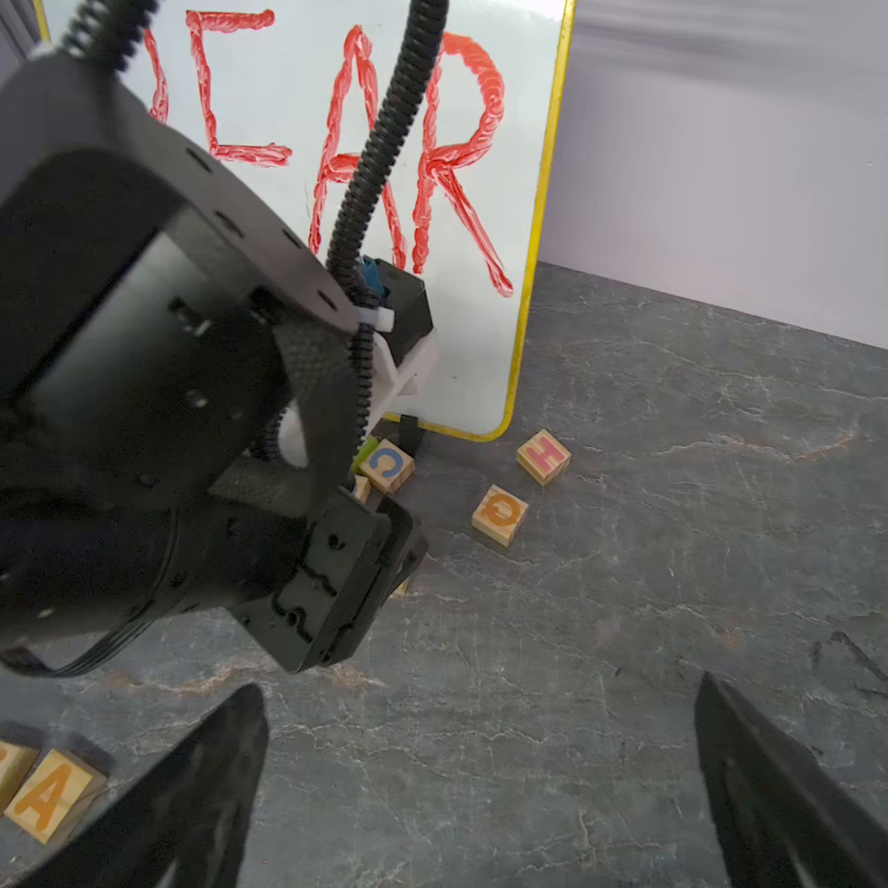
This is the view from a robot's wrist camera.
**Question:** How far is the plus-sign block at column 542, row 451 from the end of the gripper fingers?
**Answer:** 29.4 cm

**Question:** If the hand keeps moving straight where it points, how far until the fingertips are level with the whiteboard at column 275, row 53?
**Answer:** 30.0 cm

**Question:** Gripper-to-whiteboard at column 275, row 53 alignment offset, please.
**Answer:** 12.5 cm left; 14.6 cm up

